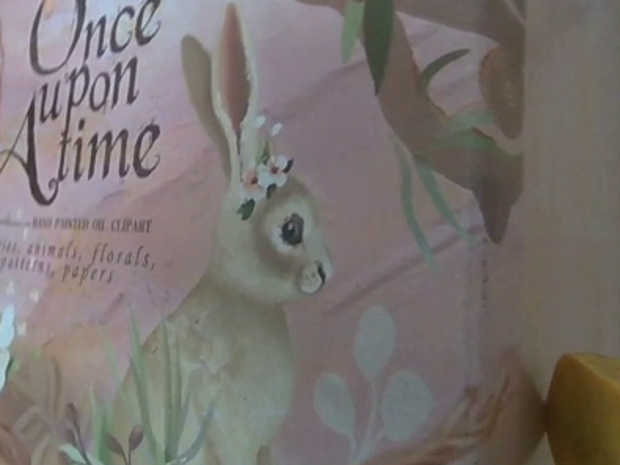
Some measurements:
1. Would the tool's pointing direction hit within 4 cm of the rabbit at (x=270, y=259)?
Yes.
